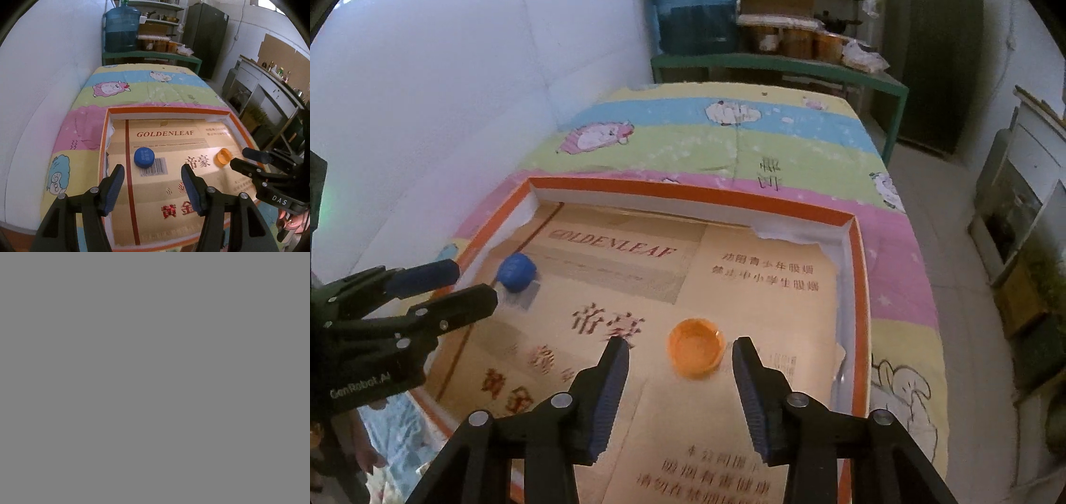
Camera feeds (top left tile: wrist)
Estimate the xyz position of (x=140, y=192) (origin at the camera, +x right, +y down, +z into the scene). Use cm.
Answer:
(-1.7, 7.6, 14.6)

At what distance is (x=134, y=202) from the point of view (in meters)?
0.137

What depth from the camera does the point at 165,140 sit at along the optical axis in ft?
0.690

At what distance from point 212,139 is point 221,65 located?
2230 millimetres

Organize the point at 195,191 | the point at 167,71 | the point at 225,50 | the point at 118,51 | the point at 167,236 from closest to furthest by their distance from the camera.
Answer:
the point at 195,191 → the point at 167,236 → the point at 167,71 → the point at 118,51 → the point at 225,50

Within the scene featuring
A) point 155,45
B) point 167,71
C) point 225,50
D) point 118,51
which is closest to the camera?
point 167,71

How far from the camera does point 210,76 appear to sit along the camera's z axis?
1904mm

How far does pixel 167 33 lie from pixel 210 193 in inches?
91.00

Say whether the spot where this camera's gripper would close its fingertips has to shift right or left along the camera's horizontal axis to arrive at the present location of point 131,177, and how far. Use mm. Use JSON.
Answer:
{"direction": "left", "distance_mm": 31}

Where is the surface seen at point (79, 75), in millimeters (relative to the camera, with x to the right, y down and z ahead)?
(-258, -208, 316)

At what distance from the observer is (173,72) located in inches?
19.13

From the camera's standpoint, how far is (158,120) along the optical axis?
0.804 feet

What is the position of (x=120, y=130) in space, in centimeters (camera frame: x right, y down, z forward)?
(-6.1, -0.9, 21.7)

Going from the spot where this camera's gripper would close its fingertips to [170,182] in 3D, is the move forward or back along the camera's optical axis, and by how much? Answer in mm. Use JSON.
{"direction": "forward", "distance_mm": 29}

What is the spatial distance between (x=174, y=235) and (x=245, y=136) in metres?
0.250

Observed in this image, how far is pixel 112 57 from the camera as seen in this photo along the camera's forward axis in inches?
27.17

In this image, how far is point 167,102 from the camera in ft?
0.986

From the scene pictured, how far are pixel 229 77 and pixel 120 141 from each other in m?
1.789

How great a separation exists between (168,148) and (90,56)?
0.541 meters

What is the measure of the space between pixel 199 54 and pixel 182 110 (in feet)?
6.410

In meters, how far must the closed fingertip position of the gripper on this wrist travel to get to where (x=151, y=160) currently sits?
0.034

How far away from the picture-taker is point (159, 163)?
17.5 cm

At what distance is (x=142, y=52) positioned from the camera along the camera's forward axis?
0.715m

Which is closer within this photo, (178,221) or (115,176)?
(115,176)

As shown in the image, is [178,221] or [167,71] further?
[167,71]

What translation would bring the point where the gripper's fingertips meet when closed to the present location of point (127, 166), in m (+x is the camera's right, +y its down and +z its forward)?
(-0.037, 0.010, 0.036)

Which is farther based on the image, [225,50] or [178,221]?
[225,50]
